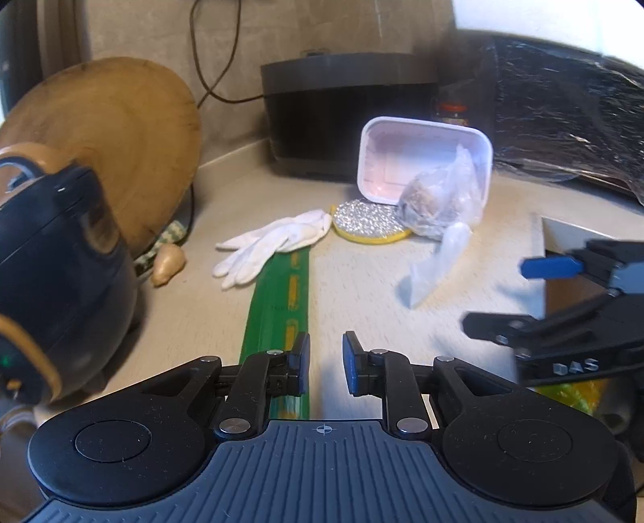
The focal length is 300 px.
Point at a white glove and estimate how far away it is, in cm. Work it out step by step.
Pixel: (270, 245)
Edge pixels: (212, 271), (331, 224)
Size in the image = √((331 − 212)² + (271 − 224)²) = 128 px
Real size ≈ 15.5 cm
Distance from the camera = focal length × real size / size in the image = 300 × 15.5 / 128 = 36.3 cm
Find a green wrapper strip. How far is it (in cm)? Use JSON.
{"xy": [282, 306], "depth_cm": 26.0}
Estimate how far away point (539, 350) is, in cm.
12.5
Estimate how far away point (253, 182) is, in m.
0.579
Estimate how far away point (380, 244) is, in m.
0.343
